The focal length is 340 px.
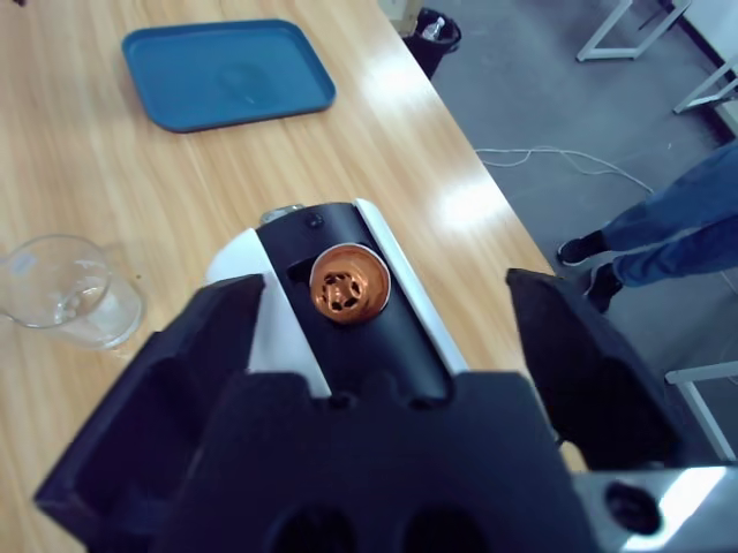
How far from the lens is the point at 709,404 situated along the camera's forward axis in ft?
4.860

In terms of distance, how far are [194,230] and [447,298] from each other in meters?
0.291

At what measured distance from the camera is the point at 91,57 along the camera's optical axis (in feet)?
1.295

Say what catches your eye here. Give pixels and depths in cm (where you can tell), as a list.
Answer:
- shiny copper capsule [348,287]
- white cable [542,151]
- small black bin [437,28]: 145.0 cm

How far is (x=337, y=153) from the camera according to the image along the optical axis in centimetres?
44.3

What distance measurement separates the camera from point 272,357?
140 millimetres

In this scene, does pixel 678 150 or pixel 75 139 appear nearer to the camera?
pixel 75 139

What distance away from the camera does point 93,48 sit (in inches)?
15.76

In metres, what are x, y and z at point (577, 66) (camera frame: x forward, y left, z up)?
(2.179, -1.279, 1.464)

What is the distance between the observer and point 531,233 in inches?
60.15

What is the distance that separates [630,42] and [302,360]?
12.001ft

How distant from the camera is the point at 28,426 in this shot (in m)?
0.263

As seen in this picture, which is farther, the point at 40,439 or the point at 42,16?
the point at 42,16

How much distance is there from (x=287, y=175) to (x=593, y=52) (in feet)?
9.100

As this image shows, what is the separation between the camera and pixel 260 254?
145mm

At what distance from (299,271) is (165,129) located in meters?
0.366

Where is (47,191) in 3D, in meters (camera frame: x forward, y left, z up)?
(0.330, 0.327, 0.100)

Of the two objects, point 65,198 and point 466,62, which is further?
point 466,62
